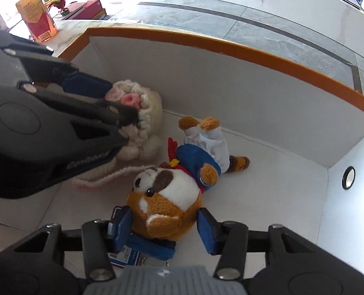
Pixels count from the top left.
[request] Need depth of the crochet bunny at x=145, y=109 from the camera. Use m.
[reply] roughly 0.185 m
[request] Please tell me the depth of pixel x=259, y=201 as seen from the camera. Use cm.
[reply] roughly 18.7 cm
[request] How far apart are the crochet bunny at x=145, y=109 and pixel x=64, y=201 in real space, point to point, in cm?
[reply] roughly 13.1 cm
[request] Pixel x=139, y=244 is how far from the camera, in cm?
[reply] roughly 11.9 cm
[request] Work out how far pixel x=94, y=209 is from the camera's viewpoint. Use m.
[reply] roughly 0.196 m
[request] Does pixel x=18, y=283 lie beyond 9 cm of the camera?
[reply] no
